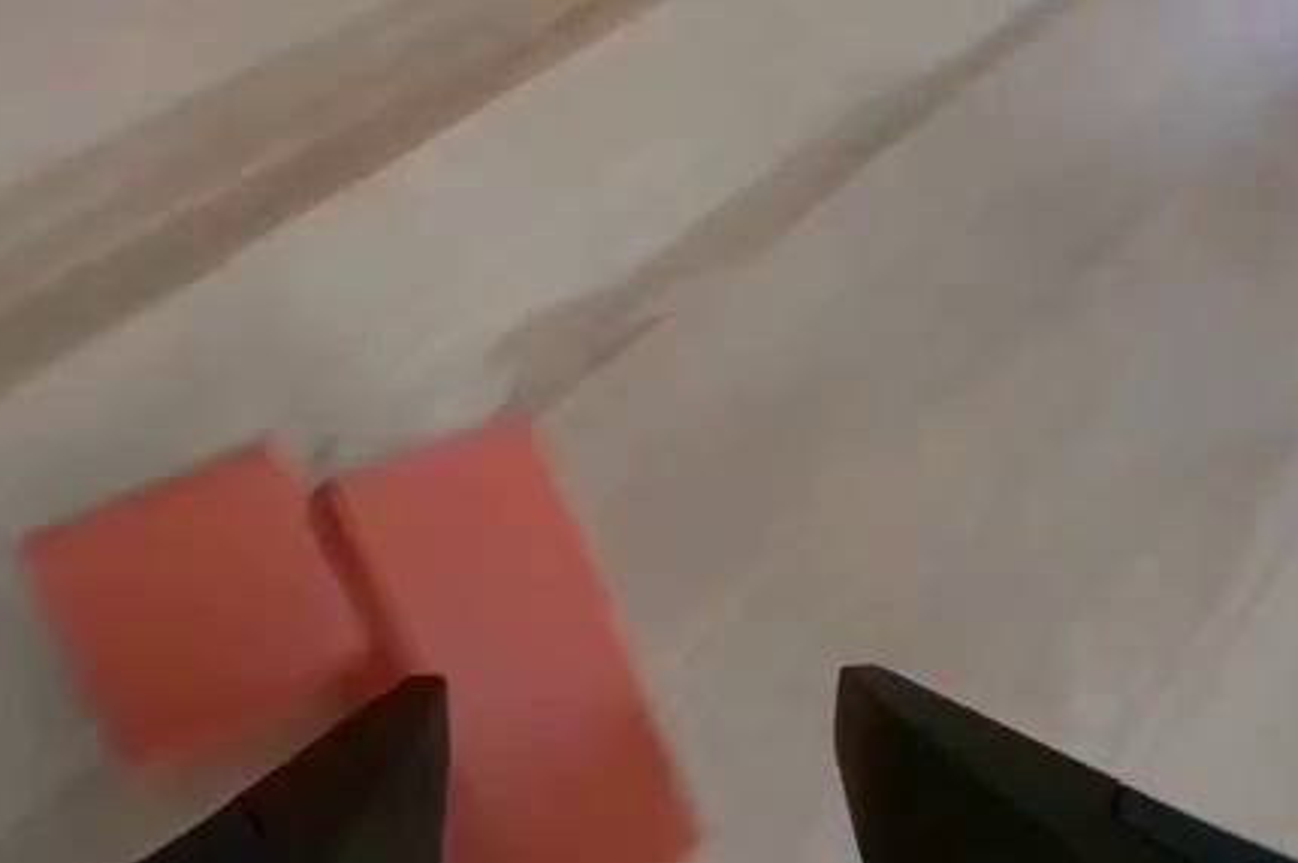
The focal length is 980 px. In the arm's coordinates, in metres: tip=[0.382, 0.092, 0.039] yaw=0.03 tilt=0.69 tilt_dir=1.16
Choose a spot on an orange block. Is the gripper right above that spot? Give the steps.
Orange block: at (460, 556)
Spot straight below the gripper: (586, 719)
Error right in the image: about -0.016 m
Error up in the image: about 0.020 m
Image right, in the arm's axes = (cos(yaw), sin(yaw)) = (cos(0.03), sin(0.03)) = (1.000, 0.030)
Image up, in the arm's axes = (-sin(yaw), cos(yaw)) = (-0.030, 1.000)
Move = error right * image right + error up * image up = -0.016 * (1.000, 0.030) + 0.020 * (-0.030, 1.000) = (-0.017, 0.020) m
New position = tip + move = (0.382, 0.092) + (-0.017, 0.020) = (0.365, 0.112) m
Distance to move = sqrt((-0.017)^2 + 0.020^2) = 0.026 m
Lined up (within 0.02 m)? 0.026 >= 0.02, so no
